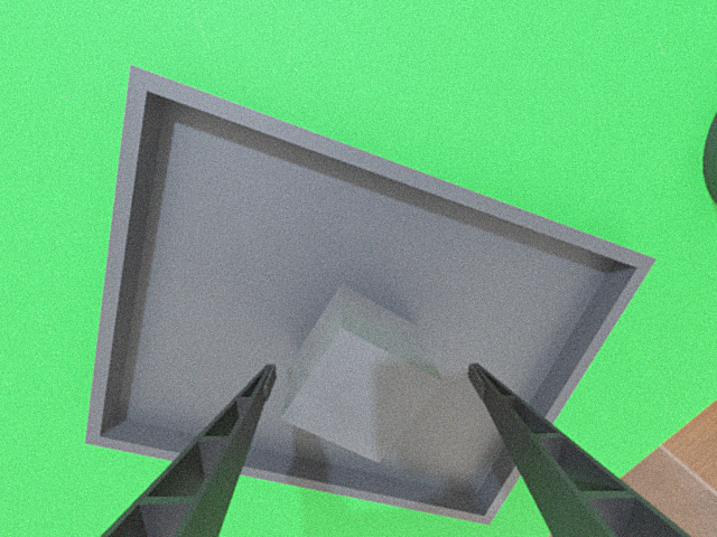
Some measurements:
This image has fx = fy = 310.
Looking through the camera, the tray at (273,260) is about 6.5 inches away.
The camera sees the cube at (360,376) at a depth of 5.1 inches.
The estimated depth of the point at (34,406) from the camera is 7.4 inches.
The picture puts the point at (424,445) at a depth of 8.2 inches.
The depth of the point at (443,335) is 7.2 inches.
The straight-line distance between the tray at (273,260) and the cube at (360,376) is 3.0 inches.
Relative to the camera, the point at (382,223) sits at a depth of 6.4 inches.
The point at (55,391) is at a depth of 7.3 inches.
